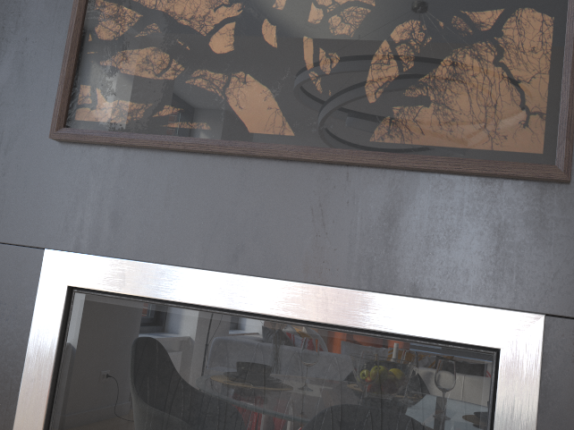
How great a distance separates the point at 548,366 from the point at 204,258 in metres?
0.67

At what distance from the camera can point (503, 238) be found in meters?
1.44

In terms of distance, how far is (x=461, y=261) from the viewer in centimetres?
145

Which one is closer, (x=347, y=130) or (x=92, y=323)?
(x=347, y=130)

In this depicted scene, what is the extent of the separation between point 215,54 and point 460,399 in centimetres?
82

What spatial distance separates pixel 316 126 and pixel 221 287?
1.20 feet

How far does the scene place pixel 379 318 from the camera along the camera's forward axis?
148 centimetres

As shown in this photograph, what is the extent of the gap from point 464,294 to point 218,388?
50 centimetres

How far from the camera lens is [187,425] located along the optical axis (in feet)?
5.13

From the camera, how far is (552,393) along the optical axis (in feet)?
4.55

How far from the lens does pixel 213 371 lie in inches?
61.6

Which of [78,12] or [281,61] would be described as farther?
[78,12]

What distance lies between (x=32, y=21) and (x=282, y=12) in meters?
0.60

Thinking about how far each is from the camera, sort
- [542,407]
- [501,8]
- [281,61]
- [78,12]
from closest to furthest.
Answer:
[542,407] < [501,8] < [281,61] < [78,12]

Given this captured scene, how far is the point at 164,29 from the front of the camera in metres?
1.66

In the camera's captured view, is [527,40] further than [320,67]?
No

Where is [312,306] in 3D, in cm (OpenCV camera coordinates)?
(5, 17, 151)

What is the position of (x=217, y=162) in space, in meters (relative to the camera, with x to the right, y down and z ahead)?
(-0.14, -0.11, 1.61)

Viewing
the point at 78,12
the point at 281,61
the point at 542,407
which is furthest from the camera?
the point at 78,12

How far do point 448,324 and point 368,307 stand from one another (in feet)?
0.48

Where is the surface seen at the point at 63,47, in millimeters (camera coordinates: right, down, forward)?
(-499, -374, 1743)

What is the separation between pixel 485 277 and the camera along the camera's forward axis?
144 cm

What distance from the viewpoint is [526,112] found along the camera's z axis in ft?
4.73
